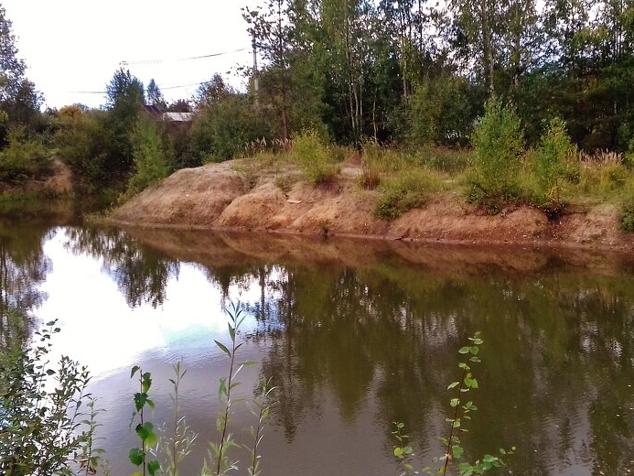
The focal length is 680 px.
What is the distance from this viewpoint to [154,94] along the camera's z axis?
4530cm

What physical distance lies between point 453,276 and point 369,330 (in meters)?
4.33

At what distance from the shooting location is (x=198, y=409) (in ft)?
23.2

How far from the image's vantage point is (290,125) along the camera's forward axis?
2845 centimetres

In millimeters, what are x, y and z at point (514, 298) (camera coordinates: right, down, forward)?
(3371, 1037, 11438)

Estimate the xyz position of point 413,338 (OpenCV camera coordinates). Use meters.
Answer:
(1.35, 1.39, 9.36)

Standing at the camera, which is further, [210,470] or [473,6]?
[473,6]

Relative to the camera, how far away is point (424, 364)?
814cm

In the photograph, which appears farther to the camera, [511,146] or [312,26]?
[312,26]

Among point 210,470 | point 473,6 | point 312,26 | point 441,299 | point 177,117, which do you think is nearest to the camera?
point 210,470

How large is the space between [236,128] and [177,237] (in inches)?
334

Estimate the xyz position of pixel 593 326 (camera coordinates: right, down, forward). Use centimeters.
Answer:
(396, 126, 956)

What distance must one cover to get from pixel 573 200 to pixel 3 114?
31.9 meters

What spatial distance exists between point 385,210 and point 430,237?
5.80ft

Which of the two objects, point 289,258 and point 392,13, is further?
point 392,13

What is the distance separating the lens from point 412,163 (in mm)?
21714

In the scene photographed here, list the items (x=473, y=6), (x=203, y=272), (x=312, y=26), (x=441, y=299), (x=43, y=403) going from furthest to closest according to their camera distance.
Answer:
1. (x=312, y=26)
2. (x=473, y=6)
3. (x=203, y=272)
4. (x=441, y=299)
5. (x=43, y=403)

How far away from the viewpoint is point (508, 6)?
23.4 metres

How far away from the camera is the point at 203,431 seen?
644cm

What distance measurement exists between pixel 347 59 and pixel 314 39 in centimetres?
186

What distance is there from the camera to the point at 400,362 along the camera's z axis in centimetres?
829

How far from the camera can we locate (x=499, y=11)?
23.5 meters

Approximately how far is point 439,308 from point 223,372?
4.16 metres
